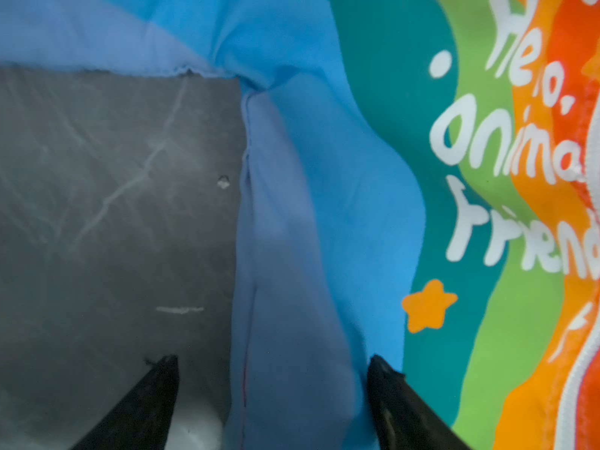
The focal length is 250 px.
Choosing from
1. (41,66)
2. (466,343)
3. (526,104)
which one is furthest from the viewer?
(526,104)

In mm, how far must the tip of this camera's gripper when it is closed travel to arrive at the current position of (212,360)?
29

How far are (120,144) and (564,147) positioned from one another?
214mm

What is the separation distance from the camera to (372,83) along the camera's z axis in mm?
102

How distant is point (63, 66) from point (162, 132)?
36 millimetres

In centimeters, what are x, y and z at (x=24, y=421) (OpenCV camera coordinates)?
(-10.2, 6.8, 8.4)

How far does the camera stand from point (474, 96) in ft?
0.398

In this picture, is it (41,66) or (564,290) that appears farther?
(564,290)

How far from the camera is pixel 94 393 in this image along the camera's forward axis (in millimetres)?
90

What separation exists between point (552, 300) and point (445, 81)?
11.0 cm

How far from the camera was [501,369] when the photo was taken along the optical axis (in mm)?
121

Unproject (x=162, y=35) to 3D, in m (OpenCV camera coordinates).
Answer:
(-0.045, -0.058, 0.079)

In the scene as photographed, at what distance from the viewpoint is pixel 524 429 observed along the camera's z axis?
0.444ft

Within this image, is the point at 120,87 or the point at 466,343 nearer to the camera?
the point at 120,87

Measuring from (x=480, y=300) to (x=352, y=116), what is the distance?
9.4 centimetres

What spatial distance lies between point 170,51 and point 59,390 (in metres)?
0.123

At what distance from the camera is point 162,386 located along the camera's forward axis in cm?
7.9

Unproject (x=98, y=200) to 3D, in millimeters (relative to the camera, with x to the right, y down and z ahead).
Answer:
(-76, -9, 89)

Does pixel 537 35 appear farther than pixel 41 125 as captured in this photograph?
Yes

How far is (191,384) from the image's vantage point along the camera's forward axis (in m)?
0.099

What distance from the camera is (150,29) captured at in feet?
0.253

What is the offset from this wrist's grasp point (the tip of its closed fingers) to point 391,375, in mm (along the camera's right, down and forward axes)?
(37, -5, -11)

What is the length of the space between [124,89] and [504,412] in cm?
21.1

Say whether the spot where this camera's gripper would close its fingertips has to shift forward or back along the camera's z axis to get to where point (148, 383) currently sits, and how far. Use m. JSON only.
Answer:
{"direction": "back", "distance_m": 0.020}

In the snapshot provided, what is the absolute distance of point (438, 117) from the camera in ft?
0.375

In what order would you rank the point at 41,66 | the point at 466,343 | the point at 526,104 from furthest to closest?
1. the point at 526,104
2. the point at 466,343
3. the point at 41,66

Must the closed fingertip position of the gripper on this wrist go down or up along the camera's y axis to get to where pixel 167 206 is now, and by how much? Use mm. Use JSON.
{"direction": "up", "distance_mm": 58}
